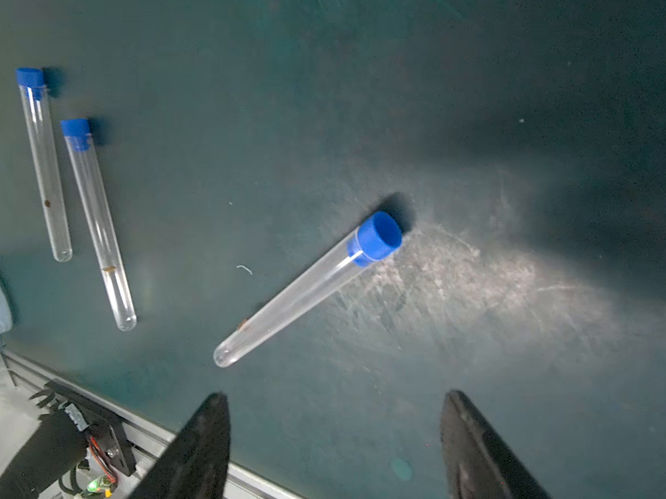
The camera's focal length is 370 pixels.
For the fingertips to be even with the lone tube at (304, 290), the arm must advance 3.5 inches.
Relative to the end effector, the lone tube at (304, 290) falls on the left.
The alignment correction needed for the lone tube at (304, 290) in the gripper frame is 0.5 inches to the left and 1.3 inches down.
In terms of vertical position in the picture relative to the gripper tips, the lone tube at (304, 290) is further up.
